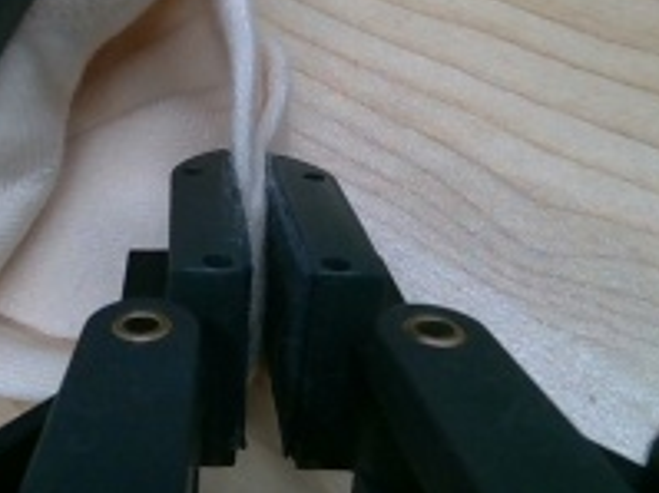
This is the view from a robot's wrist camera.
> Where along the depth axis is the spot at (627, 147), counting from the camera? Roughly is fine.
13 cm
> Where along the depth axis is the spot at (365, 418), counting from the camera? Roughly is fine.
8 cm
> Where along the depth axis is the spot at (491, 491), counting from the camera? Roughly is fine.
5 cm
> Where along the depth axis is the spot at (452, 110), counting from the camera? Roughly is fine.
13 cm
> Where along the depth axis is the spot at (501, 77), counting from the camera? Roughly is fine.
13 cm
